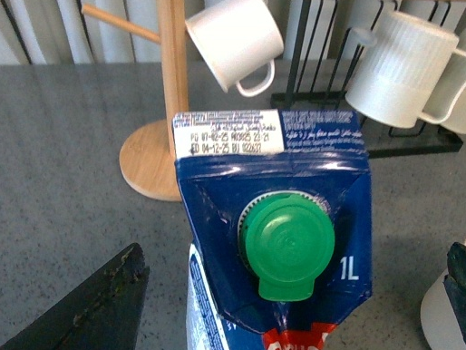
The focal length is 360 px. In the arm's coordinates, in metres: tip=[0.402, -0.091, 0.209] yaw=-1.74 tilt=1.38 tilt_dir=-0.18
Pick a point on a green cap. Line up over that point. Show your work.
Green cap: at (286, 243)
Going straight down, the gripper lands at: (282, 274)
Error right in the image ~ 0.001 m
Error up in the image ~ 0.007 m
Image right, in the arm's axes = (cos(yaw), sin(yaw)) = (cos(-1.74), sin(-1.74)) = (-0.168, -0.986)
Image up, in the arm's axes = (-sin(yaw), cos(yaw)) = (0.986, -0.168)
Move = error right * image right + error up * image up = 0.001 * (-0.168, -0.986) + 0.007 * (0.986, -0.168) = (0.007, -0.002) m
Target = tip + move = (0.402, -0.091) + (0.007, -0.002) = (0.409, -0.093) m
Length of the move = sqrt(0.007**2 + (-0.002)**2) = 0.007 m
Lined up before the move (within 0.02 m)? 0.007 < 0.02, so yes
